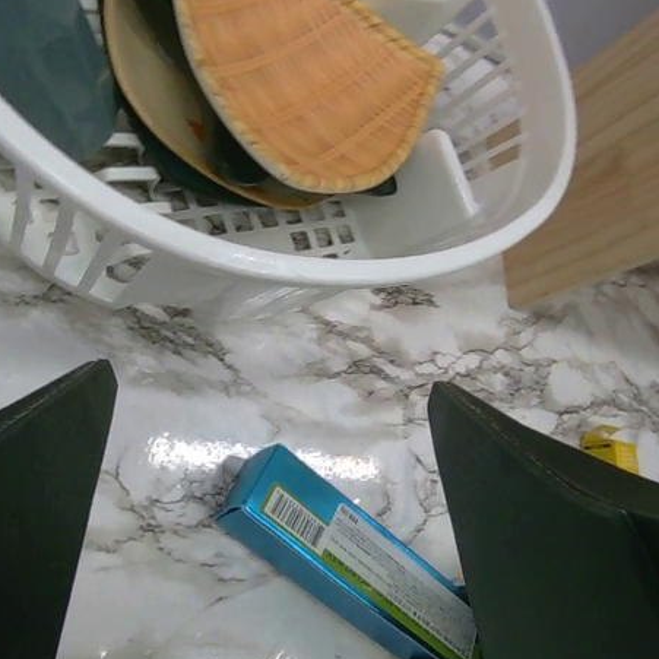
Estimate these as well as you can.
The arm sets a ruler down so it separates the orange woven wedge seen at 325,94 from the grey-blue cup seen at 13,15. Which side of the ruler is the grey-blue cup seen at 13,15 on in the image, left or right?
1. left
2. right
1
Would the grey-blue cup seen at 13,15 appear on the left or right if this photo were shown unmirrored?
1. left
2. right
1
Is the sign of range_to(the orange woven wedge seen at 325,94) minus range_to(the grey-blue cup seen at 13,15) negative or positive?
1. positive
2. negative
1
